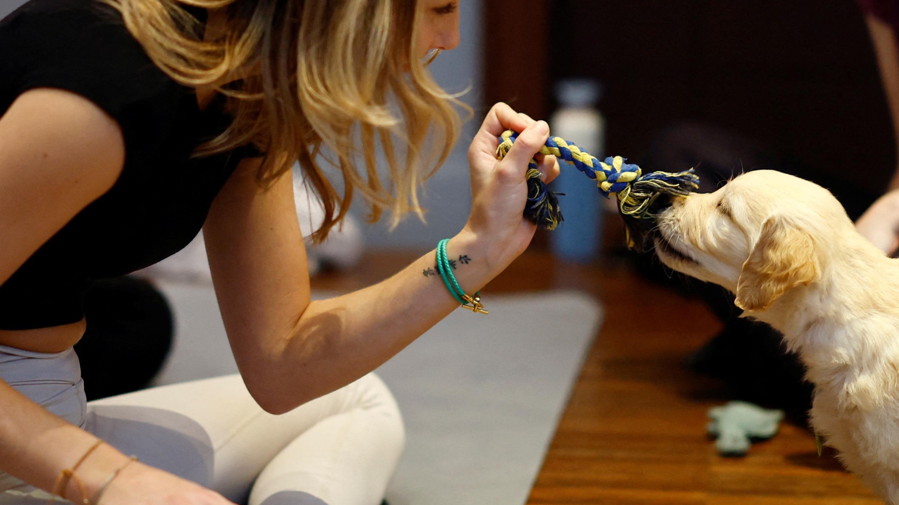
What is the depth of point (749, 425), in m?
2.723
